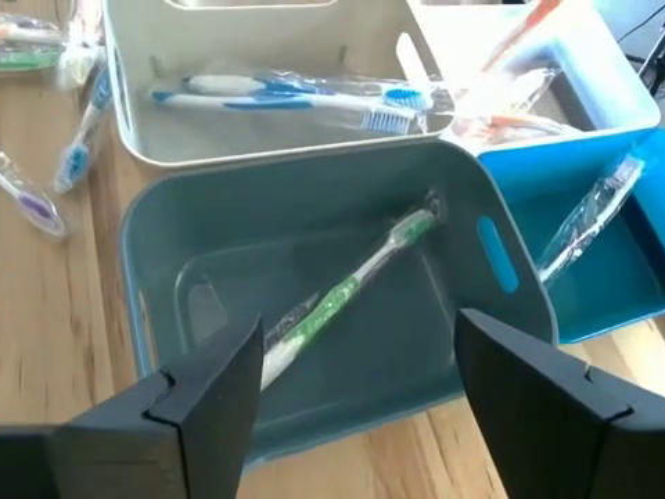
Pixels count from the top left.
[INFO] hand lateral shift for the grey-teal bin at (179,264): Left: 9.9 centimeters
[INFO] the grey-teal bin at (179,264) along-axis offset from the gripper tips: 15.3 centimeters
